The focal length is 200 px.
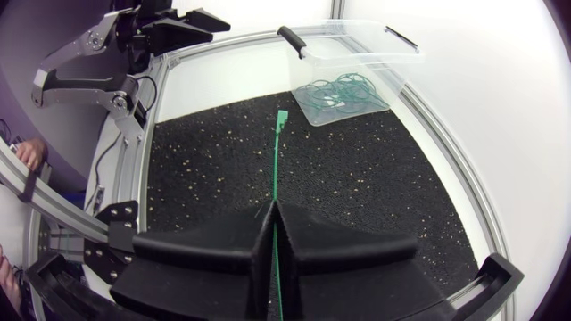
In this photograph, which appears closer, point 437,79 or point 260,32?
point 437,79

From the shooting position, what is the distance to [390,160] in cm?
36.8

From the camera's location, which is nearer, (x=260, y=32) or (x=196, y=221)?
(x=196, y=221)

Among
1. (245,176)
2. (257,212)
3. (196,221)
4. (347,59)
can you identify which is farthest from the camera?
(245,176)

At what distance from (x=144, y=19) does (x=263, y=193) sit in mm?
352

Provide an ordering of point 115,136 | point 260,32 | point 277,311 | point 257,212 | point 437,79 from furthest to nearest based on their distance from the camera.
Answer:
point 260,32, point 115,136, point 437,79, point 277,311, point 257,212

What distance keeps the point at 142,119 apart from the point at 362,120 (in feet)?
1.696

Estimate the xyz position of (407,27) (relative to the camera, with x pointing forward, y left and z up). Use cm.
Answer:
(41.3, -37.5, 35.5)

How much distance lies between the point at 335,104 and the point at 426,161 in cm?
24.3

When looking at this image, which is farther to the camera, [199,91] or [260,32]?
[260,32]

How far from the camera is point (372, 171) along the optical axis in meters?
0.355

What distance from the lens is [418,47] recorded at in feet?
1.054

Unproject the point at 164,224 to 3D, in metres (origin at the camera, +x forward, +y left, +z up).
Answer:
(0.300, 0.197, -0.130)

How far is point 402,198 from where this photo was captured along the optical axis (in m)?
0.317

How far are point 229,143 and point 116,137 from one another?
1.192 ft

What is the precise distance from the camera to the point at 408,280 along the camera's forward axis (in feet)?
0.096

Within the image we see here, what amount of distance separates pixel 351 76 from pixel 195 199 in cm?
35.2

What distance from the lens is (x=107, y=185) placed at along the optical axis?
35.3cm

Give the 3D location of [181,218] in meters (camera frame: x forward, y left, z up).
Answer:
(0.308, 0.164, -0.118)

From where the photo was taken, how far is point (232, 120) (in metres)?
0.442

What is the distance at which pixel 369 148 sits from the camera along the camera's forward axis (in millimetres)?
386

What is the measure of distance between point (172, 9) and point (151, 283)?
0.358 m

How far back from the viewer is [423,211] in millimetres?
297
